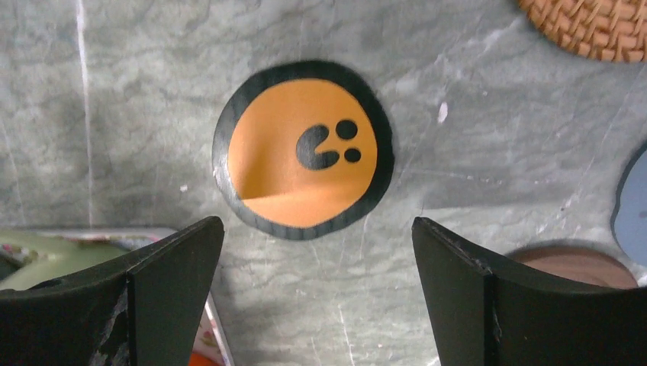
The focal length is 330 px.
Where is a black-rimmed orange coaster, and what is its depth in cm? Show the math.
Location: (304, 158)
Edges: (215, 176), (388, 125)
Size in pixels = sqrt((388 - 215)^2 + (176 - 125)^2) = 180 px
Real size ≈ 8.7 cm
Distance from the camera = focal length * real size / size in pixels = 330 * 8.7 / 180 = 15.9 cm
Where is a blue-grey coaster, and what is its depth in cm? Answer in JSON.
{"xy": [629, 213], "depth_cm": 15.2}
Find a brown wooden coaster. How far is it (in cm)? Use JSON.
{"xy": [581, 264], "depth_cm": 16.1}
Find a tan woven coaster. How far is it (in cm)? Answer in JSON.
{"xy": [596, 28], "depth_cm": 11.6}
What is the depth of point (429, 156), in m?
0.149
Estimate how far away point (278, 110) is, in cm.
14.3
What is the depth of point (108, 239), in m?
0.178
